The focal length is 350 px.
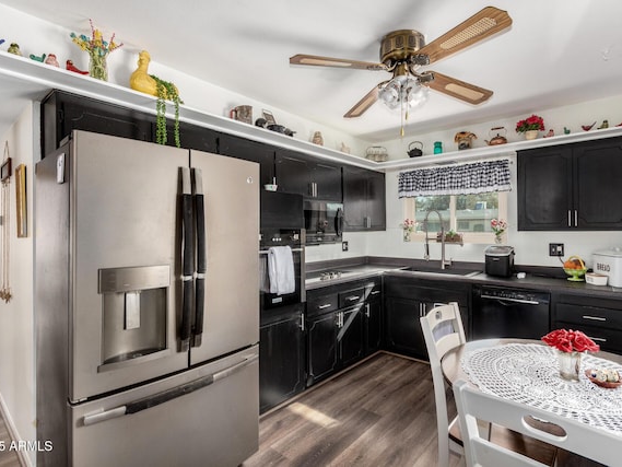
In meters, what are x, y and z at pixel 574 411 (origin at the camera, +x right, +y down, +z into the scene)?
(0.91, 0.61, 1.15)

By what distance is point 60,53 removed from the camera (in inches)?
81.0

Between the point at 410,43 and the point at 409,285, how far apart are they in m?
2.43

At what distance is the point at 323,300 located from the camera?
3115 millimetres

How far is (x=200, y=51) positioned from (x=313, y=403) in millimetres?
2748

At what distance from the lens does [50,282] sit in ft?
5.64

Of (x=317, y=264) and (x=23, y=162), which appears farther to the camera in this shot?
(x=317, y=264)

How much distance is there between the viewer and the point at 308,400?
288 centimetres

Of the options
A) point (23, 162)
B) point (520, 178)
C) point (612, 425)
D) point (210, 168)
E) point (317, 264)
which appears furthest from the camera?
point (317, 264)

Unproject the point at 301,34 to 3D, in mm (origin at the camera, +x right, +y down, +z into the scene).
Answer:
(-57, -1208, 2104)

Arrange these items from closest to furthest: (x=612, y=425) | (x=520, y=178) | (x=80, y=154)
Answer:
(x=612, y=425)
(x=80, y=154)
(x=520, y=178)

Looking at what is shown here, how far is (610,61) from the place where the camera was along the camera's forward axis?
238 centimetres

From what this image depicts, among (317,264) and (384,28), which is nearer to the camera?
(384,28)

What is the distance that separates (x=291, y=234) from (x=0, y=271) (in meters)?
2.46

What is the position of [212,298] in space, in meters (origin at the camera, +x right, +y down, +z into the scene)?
(-0.52, 0.34, 1.85)

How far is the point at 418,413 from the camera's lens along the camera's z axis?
2640mm

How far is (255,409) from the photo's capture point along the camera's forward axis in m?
2.08

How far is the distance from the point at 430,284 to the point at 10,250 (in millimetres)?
3596

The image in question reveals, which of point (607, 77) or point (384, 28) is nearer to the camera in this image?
point (384, 28)

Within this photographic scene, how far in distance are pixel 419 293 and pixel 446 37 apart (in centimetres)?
259

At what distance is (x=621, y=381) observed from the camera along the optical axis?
4.31ft

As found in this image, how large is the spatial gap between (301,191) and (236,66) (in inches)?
48.3

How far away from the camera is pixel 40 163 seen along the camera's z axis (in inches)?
74.4
